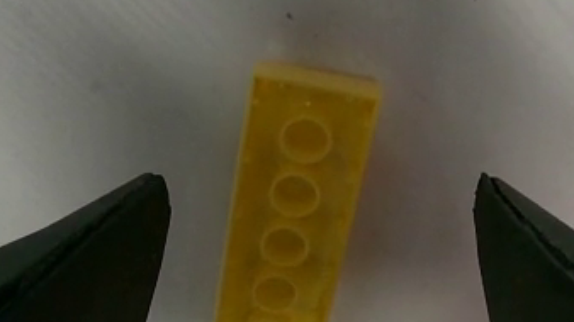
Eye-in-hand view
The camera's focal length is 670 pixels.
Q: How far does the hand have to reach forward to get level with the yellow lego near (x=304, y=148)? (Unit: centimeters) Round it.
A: About 2 cm.
